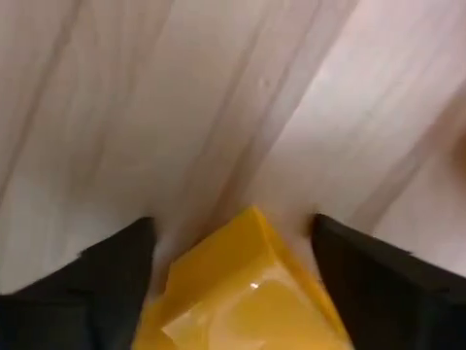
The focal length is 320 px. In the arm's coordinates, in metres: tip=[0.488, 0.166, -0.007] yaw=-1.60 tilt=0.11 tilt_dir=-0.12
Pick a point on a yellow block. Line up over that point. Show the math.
Yellow block: pixel (248, 283)
Going straight down, the gripper lands at: (235, 229)
Error right in the picture ≈ 0.000 m
Error up in the picture ≈ -0.002 m
Picture right, in the arm's axes = (cos(yaw), sin(yaw)) = (cos(-1.60), sin(-1.60)) = (-0.029, -1.000)
Picture up, in the arm's axes = (-sin(yaw), cos(yaw)) = (1.000, -0.029)
Move = error right · picture right + error up · picture up = 0.000 · (-0.029, -1.000) + (-0.002) · (1.000, -0.029) = (-0.002, 0.000) m
New position = tip + move = (0.488, 0.166) + (-0.002, 0.000) = (0.486, 0.166) m
Distance to move = √((-0.002)² + 0.000²) = 0.002 m
Already lined up (within 0.02 m)? 0.002 < 0.02, so yes
